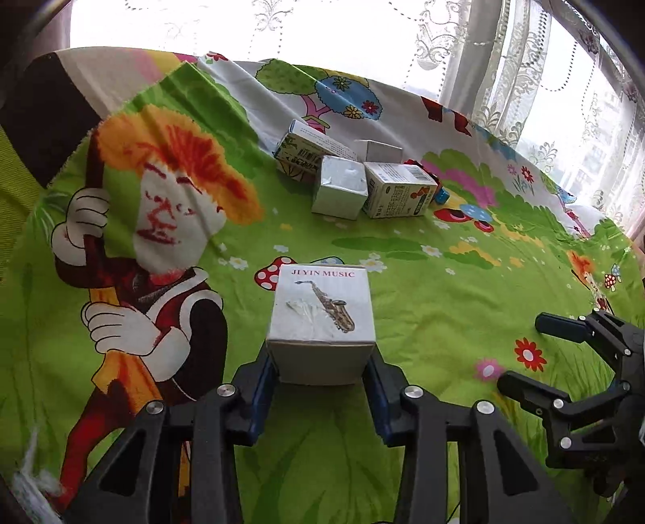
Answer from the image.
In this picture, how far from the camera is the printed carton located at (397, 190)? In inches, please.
approx. 8 inches

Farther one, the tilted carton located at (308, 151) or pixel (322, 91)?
pixel (322, 91)

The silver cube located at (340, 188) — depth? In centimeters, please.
approx. 19 centimeters

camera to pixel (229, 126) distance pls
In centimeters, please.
approx. 17 centimeters

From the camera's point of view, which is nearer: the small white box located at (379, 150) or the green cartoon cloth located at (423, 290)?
the green cartoon cloth

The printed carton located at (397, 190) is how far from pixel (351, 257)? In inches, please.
approx. 3 inches

